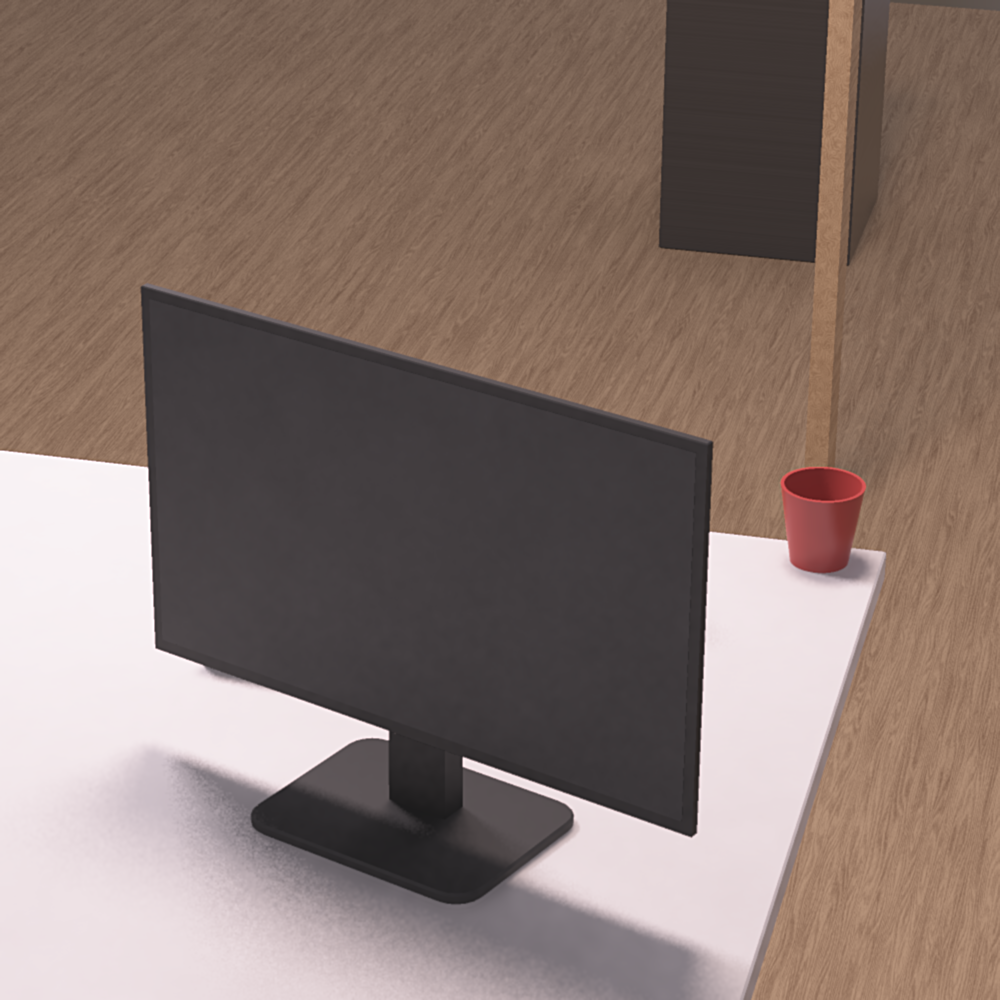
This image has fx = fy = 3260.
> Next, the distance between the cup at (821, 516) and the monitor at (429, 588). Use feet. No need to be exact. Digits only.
2
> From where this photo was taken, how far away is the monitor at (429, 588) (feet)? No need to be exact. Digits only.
8
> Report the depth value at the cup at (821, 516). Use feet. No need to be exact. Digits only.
10
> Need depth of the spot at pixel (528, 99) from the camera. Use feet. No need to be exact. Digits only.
22
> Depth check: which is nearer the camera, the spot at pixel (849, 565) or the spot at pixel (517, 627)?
spot at pixel (517, 627)
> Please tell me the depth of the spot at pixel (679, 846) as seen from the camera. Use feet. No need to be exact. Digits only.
8
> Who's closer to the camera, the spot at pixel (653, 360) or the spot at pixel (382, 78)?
spot at pixel (653, 360)
